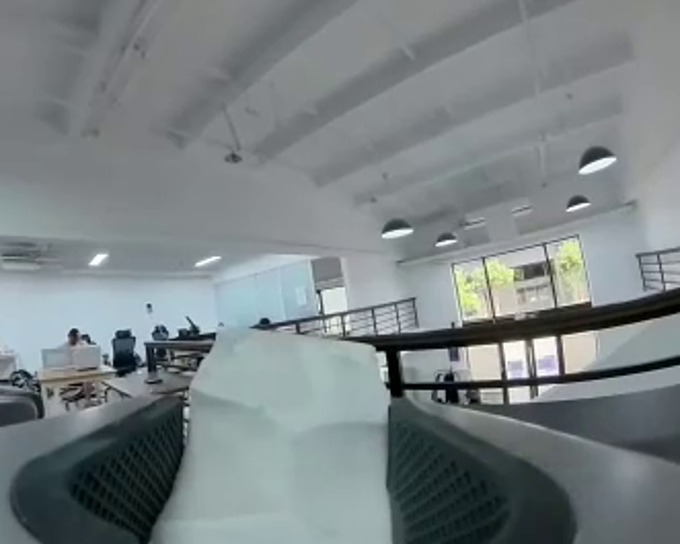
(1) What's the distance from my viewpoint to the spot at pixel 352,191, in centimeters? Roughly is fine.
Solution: 691
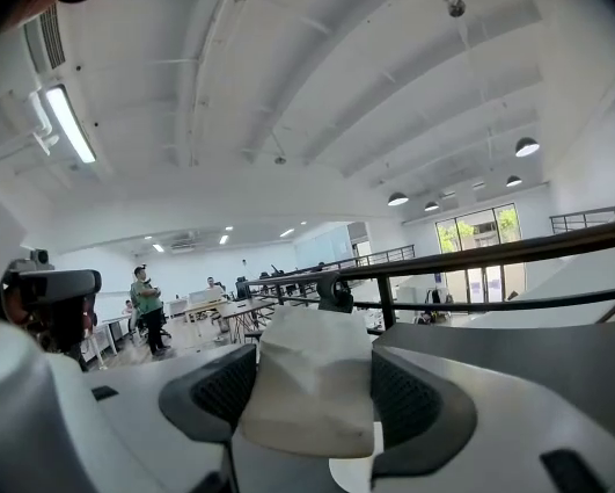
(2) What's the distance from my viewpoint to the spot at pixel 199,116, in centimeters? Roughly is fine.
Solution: 210
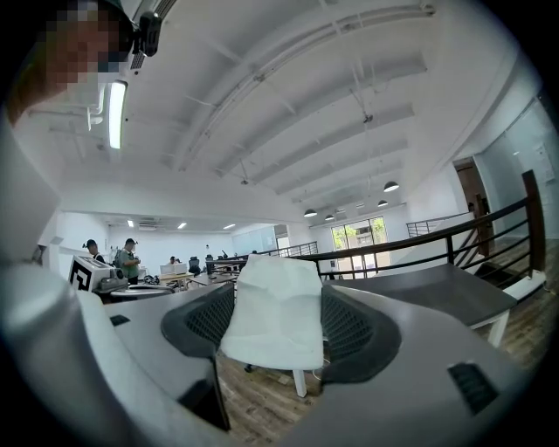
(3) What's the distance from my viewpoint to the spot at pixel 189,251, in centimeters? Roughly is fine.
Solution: 665
